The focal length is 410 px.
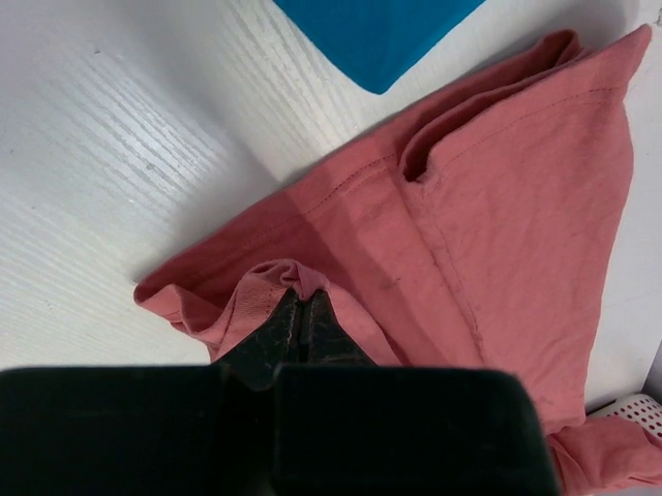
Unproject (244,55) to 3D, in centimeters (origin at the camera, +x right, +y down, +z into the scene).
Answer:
(-2.6, -6.6, 13.5)

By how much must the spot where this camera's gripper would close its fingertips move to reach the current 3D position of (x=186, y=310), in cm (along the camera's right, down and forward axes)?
(-5.4, 0.9, 2.6)

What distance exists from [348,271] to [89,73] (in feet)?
0.477

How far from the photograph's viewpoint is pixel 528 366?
39.2cm

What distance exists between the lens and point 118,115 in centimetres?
13.6

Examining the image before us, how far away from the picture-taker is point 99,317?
7.79 inches

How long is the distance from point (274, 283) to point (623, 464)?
66.6cm

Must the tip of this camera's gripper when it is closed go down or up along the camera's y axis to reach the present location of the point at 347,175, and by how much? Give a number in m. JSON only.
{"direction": "up", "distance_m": 0.050}

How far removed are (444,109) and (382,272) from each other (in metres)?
0.097

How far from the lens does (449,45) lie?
0.498ft

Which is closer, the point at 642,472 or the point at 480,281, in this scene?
the point at 480,281

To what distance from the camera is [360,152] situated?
17.2 cm

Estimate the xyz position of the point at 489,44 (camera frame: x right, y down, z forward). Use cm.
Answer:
(6.5, -8.0, 15.6)

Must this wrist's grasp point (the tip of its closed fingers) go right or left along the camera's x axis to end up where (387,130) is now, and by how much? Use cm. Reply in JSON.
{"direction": "right", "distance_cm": 3.2}

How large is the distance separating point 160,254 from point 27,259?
51 mm

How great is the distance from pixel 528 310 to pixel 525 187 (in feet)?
0.466

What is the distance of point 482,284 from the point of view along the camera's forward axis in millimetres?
262

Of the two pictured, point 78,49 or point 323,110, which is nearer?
point 78,49

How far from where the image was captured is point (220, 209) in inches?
6.87

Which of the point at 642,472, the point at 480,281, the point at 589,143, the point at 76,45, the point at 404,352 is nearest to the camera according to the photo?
the point at 76,45

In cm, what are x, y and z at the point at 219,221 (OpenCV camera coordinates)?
(-4.5, -1.3, 17.9)

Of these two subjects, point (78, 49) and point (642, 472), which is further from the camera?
point (642, 472)

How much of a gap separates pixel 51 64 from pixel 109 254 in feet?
0.259

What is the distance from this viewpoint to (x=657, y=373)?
0.584 metres

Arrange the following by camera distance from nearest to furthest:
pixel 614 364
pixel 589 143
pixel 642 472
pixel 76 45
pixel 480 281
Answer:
pixel 76 45 < pixel 589 143 < pixel 480 281 < pixel 614 364 < pixel 642 472

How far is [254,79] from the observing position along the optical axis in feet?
0.462

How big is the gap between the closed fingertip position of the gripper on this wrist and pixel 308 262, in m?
0.060
